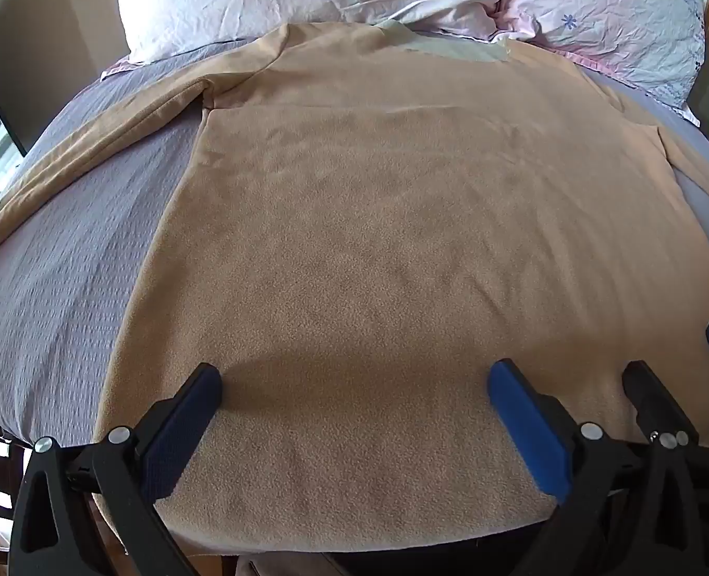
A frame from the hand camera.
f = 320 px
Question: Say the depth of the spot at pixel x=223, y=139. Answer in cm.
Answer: 17.5 centimeters

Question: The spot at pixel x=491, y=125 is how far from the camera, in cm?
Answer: 18.4 centimeters

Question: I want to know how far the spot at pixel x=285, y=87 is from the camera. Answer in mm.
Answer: 207 millimeters

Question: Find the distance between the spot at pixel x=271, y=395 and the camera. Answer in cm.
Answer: 10.5 centimeters

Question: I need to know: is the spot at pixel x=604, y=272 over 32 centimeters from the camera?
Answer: no

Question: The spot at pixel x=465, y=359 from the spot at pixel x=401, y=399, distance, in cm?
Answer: 2.8 centimeters

